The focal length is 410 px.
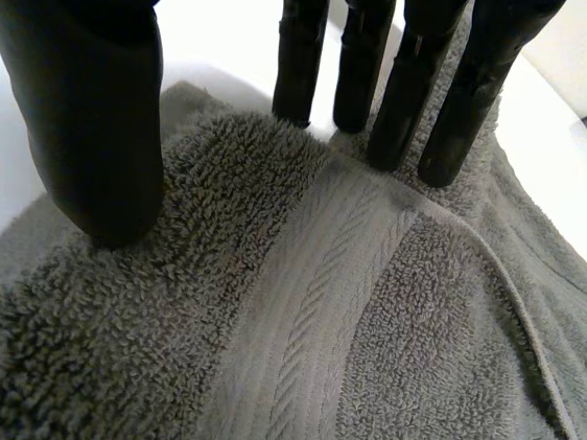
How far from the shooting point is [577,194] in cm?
47.6

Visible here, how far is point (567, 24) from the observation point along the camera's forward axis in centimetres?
62.0

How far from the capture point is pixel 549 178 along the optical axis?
0.429 metres

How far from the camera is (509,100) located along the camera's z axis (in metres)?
0.460

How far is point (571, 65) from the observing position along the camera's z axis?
0.672 m

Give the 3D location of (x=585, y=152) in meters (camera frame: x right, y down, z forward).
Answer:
(0.460, -0.107, 0.634)

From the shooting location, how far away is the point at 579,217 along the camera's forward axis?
439 mm

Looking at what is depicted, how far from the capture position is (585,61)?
2.180 feet

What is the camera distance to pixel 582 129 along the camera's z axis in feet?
2.320

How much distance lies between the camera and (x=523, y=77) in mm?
580

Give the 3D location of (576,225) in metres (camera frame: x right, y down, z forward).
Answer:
(0.292, 0.005, 0.417)
